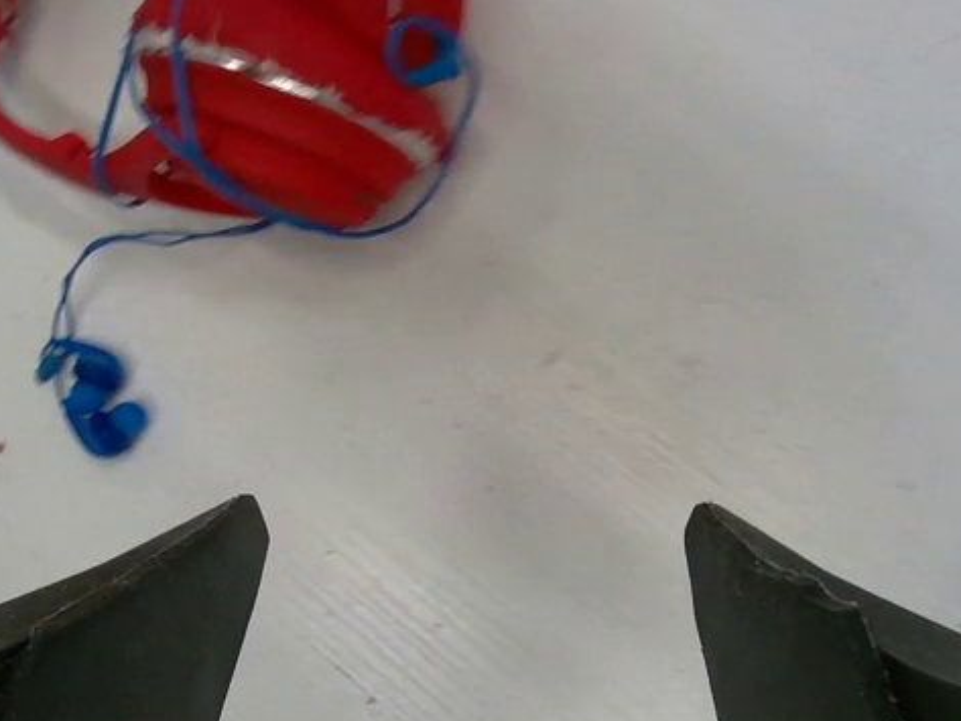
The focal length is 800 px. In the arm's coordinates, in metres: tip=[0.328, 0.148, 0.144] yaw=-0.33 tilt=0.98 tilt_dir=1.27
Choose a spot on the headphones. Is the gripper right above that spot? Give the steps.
Headphones: at (293, 96)
Where the gripper would land: (503, 513)
Error right in the picture: about -0.054 m
Error up in the picture: about 0.112 m
Picture right, in the arm's axes = (cos(yaw), sin(yaw)) = (cos(-0.33), sin(-0.33)) = (0.946, -0.324)
Picture up, in the arm's axes = (-sin(yaw), cos(yaw)) = (0.324, 0.946)
Move = error right * picture right + error up * picture up = -0.054 * (0.946, -0.324) + 0.112 * (0.324, 0.946) = (-0.015, 0.123) m
Goal = tip + move = (0.328, 0.148) + (-0.015, 0.123) = (0.313, 0.271) m
Length of the move = sqrt((-0.015)^2 + 0.123^2) = 0.124 m
Lined up (within 0.02 m)? 0.124 >= 0.02, so no
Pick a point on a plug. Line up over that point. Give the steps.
Plug: at (100, 411)
Where the gripper would land: (503, 513)
Error right in the picture: about -0.144 m
Error up in the picture: about 0.035 m
Picture right, in the arm's axes = (cos(yaw), sin(yaw)) = (cos(-0.33), sin(-0.33)) = (0.946, -0.324)
Picture up, in the arm's axes = (-sin(yaw), cos(yaw)) = (0.324, 0.946)
Move = error right * picture right + error up * picture up = -0.144 * (0.946, -0.324) + 0.035 * (0.324, 0.946) = (-0.125, 0.080) m
Goal = tip + move = (0.328, 0.148) + (-0.125, 0.080) = (0.203, 0.228) m
Length of the move = sqrt((-0.125)^2 + 0.080^2) = 0.148 m
Lined up already (within 0.02 m)? 0.148 >= 0.02, so no
